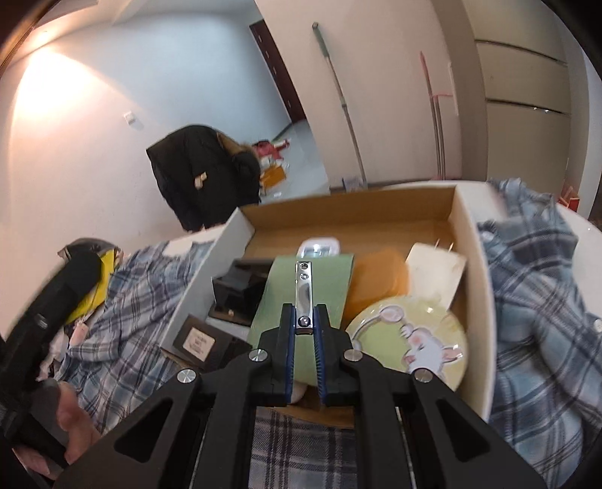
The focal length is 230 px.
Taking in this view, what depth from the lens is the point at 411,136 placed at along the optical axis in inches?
46.23

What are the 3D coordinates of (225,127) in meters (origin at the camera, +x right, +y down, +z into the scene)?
(-0.894, -1.396, 2.396)

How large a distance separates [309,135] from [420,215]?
3.25 m

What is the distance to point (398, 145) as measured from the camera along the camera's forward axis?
1.24 m

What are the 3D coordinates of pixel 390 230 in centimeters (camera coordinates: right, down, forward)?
(8.5, -1.3, 20.9)

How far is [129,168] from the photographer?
4.511 ft

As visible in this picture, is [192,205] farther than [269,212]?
Yes

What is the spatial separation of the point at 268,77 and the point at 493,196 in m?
4.25

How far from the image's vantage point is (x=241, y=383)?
6.3 centimetres

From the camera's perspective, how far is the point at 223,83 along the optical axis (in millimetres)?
2303

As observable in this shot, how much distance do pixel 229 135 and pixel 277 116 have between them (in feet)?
4.56

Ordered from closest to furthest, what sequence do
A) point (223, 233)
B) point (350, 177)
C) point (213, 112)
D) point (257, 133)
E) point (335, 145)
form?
1. point (223, 233)
2. point (335, 145)
3. point (350, 177)
4. point (213, 112)
5. point (257, 133)

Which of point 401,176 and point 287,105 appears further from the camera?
point 287,105

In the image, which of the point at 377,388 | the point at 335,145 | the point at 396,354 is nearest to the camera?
the point at 377,388

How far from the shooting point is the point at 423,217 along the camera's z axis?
0.20 metres

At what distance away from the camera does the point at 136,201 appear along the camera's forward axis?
4.799ft

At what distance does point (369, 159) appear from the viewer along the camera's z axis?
1380mm

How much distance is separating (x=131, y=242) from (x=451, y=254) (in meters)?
1.90

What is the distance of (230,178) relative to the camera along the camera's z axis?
4.144ft

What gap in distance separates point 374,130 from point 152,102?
189.2cm

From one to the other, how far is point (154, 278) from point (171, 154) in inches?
45.67

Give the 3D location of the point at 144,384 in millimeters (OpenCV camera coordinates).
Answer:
(-174, 153, 177)

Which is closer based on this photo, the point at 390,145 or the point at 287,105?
the point at 390,145
